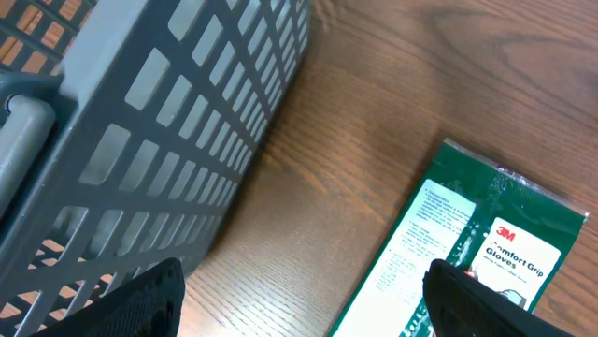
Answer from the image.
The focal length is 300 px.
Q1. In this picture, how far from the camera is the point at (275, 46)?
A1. 0.252 m.

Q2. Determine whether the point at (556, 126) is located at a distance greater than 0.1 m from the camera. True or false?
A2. True.

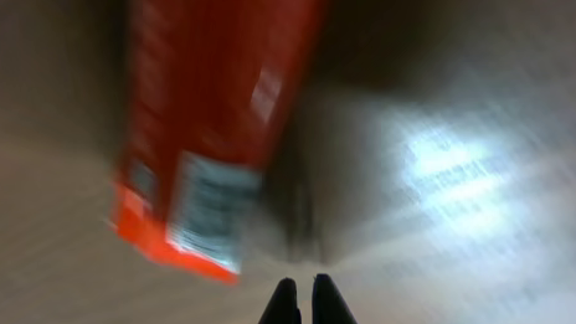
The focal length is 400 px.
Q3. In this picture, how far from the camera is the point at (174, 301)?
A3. 0.121 m.

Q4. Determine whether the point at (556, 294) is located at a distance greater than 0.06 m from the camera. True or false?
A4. True.

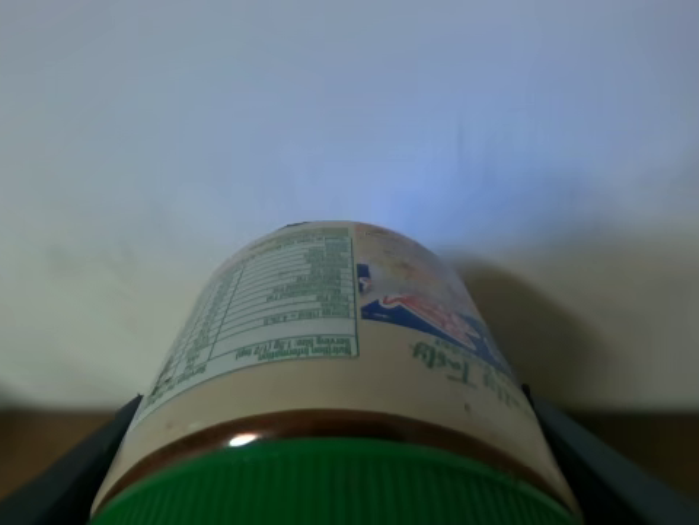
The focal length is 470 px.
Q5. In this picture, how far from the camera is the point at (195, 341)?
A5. 0.078 m.

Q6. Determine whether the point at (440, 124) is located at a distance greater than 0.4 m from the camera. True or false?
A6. False.

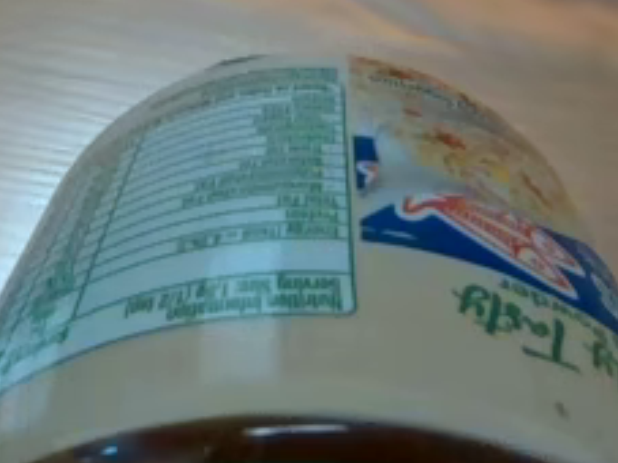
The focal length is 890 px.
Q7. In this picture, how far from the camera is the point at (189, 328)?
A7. 0.065 m.

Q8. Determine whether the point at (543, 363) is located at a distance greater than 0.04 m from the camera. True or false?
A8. True.

